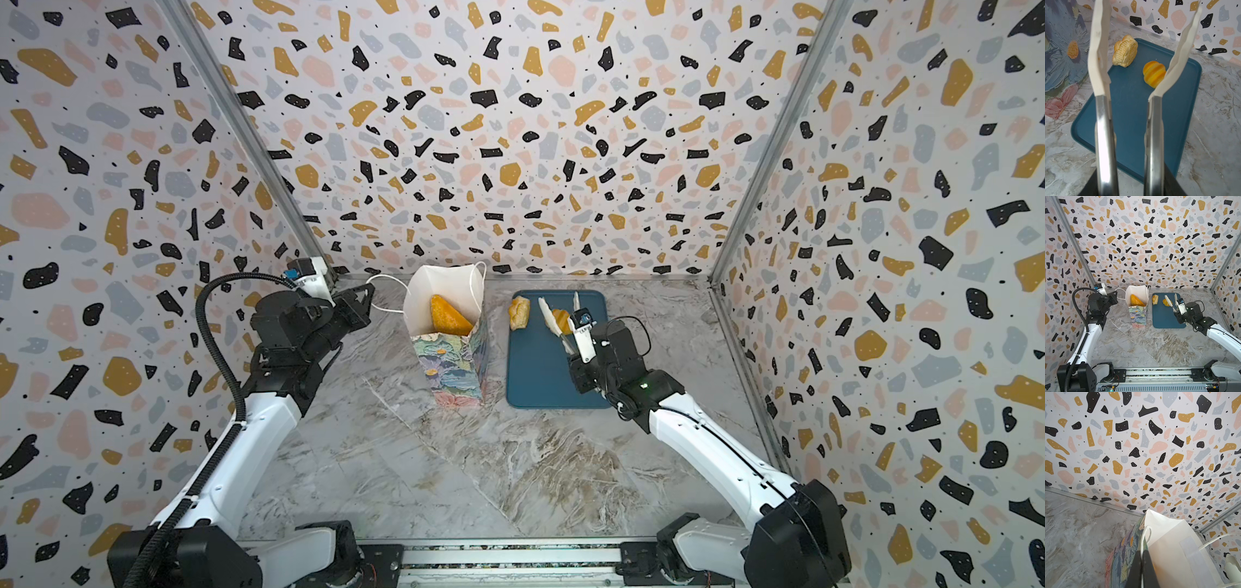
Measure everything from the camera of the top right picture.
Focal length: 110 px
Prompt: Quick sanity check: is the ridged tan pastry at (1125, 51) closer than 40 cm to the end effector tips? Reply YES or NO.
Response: YES

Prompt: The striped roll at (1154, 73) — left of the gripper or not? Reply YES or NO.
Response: NO

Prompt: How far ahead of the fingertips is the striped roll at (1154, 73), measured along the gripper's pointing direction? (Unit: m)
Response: Around 0.231 m forward.

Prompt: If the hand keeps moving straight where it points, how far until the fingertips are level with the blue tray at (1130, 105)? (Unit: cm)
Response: 20.4 cm.

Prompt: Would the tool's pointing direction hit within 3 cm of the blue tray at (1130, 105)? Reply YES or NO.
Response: NO

